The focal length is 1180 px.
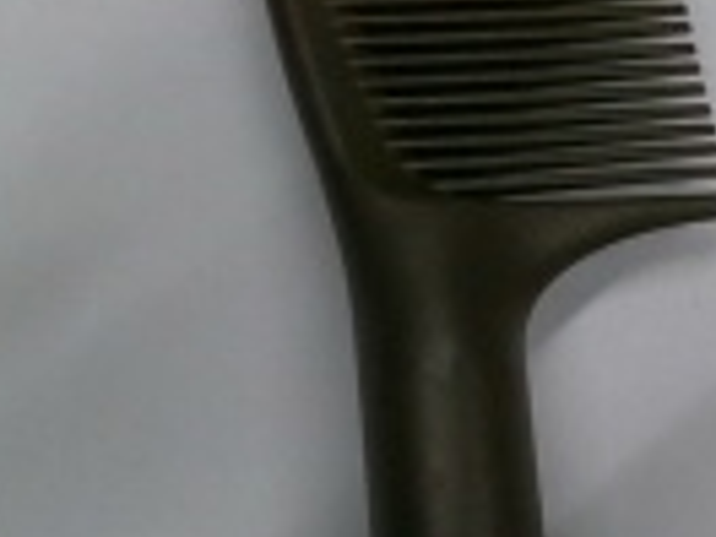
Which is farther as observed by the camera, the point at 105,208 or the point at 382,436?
the point at 105,208

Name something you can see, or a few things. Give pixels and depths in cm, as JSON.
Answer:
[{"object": "comb", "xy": [469, 398], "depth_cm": 12.5}]

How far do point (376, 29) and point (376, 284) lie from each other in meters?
0.033

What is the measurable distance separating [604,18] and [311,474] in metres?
0.066

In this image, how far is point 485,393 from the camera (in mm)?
126

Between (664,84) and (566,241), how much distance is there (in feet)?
0.083

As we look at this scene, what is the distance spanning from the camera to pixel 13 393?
141mm

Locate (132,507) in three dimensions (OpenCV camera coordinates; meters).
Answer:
(-0.026, 0.028, 0.137)

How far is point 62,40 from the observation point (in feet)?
0.500

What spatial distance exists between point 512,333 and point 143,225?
1.85 inches

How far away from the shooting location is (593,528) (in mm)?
132

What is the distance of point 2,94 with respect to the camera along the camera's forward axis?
15.1cm

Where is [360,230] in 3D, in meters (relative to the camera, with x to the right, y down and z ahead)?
(0.001, -0.004, 0.133)

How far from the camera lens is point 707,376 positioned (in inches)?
5.33

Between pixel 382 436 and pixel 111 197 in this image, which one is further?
pixel 111 197

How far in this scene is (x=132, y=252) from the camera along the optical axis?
0.145 meters

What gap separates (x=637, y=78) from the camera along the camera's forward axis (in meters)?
0.144
